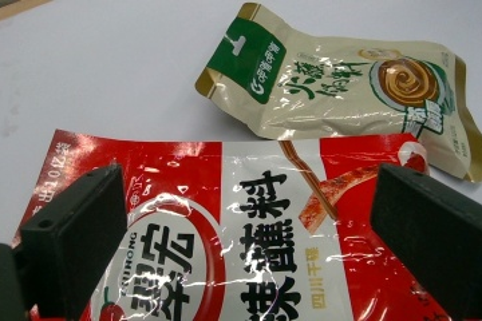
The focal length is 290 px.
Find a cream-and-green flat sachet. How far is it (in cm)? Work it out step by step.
Location: (348, 94)
Endpoints: (210, 59), (473, 118)
Apparent span = √((473 - 210)² + (118 - 59)²) = 270 px
Physical span ≈ 17.3 cm
Depth = focal length · physical span / apparent span = 290 · 17.3 / 270 = 18.6 cm
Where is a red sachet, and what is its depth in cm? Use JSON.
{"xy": [234, 233], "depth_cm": 15.2}
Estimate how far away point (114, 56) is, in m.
0.26
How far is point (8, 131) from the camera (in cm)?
22.0
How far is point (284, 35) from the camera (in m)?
0.24
